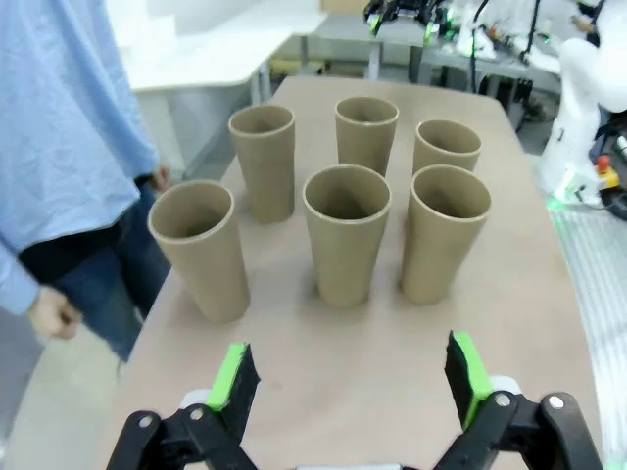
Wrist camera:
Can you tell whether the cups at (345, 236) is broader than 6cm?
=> Yes
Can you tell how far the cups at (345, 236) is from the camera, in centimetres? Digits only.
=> 32.1
